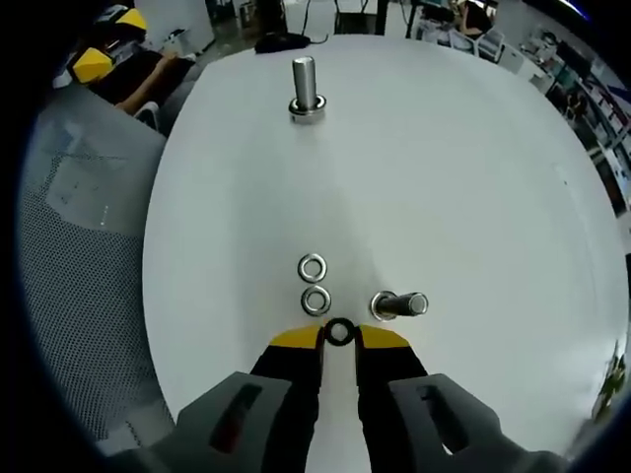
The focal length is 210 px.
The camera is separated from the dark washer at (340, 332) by twelve centimetres.
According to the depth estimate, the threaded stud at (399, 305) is eight centimetres from the camera.
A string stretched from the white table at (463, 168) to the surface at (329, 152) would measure thirteen centimetres.
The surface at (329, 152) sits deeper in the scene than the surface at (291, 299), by four centimetres.
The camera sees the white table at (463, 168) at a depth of seventeen centimetres.
